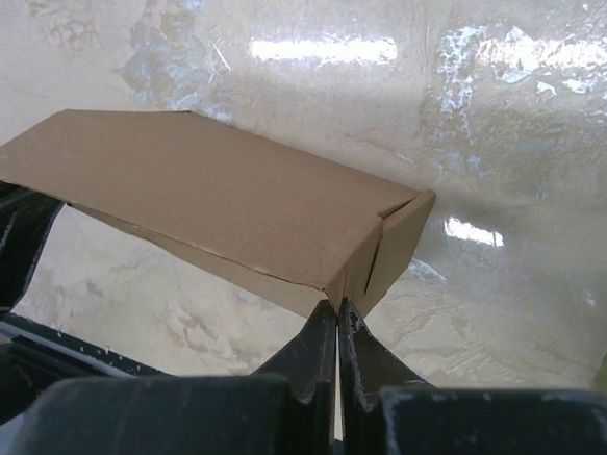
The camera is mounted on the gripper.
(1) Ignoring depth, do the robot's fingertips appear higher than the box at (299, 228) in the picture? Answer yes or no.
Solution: No.
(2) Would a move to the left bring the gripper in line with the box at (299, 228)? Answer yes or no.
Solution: Yes
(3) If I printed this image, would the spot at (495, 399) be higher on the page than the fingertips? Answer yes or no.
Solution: No.
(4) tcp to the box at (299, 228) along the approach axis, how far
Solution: Looks like 0.012 metres.
